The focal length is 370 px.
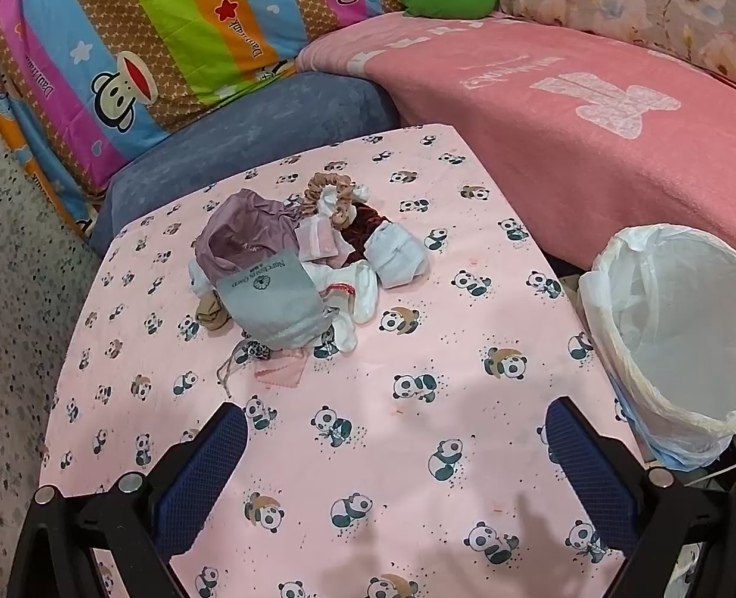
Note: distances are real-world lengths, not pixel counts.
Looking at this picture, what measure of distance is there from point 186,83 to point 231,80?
0.471 feet

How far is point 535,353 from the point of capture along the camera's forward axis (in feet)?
0.894

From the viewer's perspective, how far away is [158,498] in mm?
66

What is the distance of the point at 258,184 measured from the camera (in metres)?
0.535

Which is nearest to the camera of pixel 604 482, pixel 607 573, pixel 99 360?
pixel 604 482

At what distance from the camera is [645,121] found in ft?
1.263

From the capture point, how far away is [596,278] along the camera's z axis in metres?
0.275

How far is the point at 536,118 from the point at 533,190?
122 mm

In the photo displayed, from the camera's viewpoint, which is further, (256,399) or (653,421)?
(256,399)

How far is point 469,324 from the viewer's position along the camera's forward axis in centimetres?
30.5

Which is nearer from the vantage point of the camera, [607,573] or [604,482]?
[604,482]

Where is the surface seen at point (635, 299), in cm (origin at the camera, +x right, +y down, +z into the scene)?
(32.6, 0.1, 36.3)

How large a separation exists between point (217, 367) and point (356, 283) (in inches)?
6.38

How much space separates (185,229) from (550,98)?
1.973 feet

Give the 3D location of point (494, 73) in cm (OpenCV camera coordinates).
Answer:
(22.3, -41.3, 54.9)

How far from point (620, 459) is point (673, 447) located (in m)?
0.238

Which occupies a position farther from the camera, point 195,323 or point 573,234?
point 573,234

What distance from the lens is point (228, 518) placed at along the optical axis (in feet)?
0.798

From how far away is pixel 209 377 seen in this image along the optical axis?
33.4cm

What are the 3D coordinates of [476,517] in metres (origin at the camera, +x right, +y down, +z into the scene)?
(0.071, 0.150, 0.210)

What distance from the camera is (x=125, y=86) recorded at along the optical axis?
0.686 m

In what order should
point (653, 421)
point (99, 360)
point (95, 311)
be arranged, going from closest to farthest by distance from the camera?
point (653, 421) → point (99, 360) → point (95, 311)

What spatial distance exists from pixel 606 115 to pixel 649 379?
1.295ft
